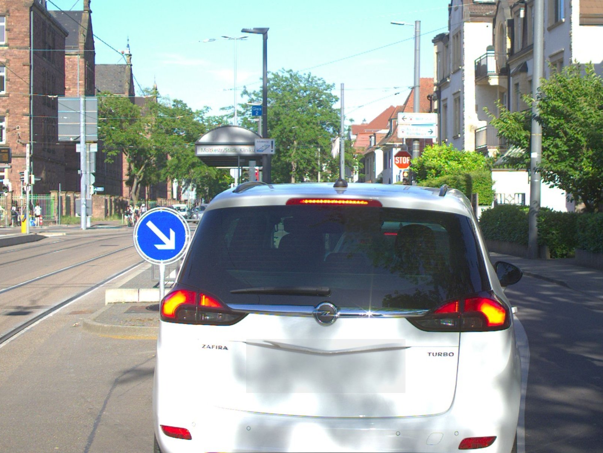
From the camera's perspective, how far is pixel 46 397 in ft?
33.9

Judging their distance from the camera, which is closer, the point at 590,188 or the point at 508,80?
the point at 590,188

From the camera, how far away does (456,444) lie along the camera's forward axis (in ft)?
18.9

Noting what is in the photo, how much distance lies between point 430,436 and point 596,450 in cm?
302

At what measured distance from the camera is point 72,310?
18.4 meters

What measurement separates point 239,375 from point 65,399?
15.1 feet

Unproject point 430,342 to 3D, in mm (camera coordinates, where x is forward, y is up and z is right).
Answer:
(5754, -511, 577)

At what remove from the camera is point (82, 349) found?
1332cm

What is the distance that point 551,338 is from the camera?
50.2ft

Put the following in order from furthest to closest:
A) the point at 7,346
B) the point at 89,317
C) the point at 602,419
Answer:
the point at 89,317 > the point at 7,346 > the point at 602,419

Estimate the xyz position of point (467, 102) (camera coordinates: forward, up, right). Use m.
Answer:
(69.84, 6.67, 9.02)

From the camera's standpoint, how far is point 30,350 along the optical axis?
13.5 meters

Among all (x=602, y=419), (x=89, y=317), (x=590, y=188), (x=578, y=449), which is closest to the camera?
(x=578, y=449)

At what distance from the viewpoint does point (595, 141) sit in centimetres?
3356

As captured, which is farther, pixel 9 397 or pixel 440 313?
pixel 9 397

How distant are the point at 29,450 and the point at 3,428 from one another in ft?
2.87

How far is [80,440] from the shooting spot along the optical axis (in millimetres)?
8508

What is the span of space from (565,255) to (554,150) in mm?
3360

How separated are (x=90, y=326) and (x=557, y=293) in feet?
33.4

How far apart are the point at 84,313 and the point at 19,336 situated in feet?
9.53

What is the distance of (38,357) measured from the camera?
12.9 metres

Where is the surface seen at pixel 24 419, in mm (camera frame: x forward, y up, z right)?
(9243, -1363, -1972)

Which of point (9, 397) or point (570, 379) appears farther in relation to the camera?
point (570, 379)
